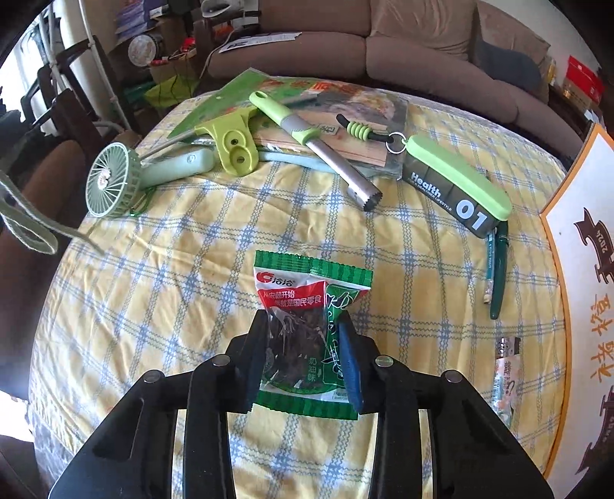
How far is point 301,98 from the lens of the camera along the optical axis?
0.25 metres

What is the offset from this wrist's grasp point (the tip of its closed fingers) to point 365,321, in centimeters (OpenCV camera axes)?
(3.7, 0.2, 0.2)

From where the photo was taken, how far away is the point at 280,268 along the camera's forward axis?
11.4cm

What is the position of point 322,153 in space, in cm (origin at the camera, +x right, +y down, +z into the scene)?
(1.8, -8.4, 18.1)

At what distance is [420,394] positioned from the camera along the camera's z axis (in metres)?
0.06

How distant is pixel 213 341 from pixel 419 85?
89.8cm

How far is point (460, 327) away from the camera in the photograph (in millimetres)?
125

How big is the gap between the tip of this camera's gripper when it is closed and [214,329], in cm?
5.6

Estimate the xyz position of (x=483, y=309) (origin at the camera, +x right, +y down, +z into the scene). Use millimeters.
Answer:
(131, 39, 129)

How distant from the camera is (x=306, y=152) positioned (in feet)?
0.64

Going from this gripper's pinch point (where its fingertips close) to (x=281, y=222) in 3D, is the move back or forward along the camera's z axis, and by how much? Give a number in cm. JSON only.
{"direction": "forward", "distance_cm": 4.3}

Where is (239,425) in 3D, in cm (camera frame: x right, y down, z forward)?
(-3.5, 9.6, 10.6)

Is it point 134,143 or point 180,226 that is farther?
point 134,143

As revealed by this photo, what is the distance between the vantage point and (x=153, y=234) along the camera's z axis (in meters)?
0.18

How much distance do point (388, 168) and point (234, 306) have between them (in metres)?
0.16

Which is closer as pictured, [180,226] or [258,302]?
[258,302]

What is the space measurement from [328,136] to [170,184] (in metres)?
0.17

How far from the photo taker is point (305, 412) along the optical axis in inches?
3.96

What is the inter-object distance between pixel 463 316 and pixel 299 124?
203 millimetres

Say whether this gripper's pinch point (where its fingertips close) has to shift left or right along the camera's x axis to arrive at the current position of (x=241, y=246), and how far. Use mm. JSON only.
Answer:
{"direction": "left", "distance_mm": 43}

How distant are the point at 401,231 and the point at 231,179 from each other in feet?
0.49

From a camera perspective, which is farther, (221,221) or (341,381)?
(221,221)

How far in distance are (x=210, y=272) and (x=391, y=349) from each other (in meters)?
0.13

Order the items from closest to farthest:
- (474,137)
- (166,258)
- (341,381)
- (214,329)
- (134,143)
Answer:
(341,381), (214,329), (166,258), (474,137), (134,143)

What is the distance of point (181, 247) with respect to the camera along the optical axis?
0.17 m

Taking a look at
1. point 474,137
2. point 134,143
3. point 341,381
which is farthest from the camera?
point 134,143

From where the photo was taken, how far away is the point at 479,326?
0.12 meters
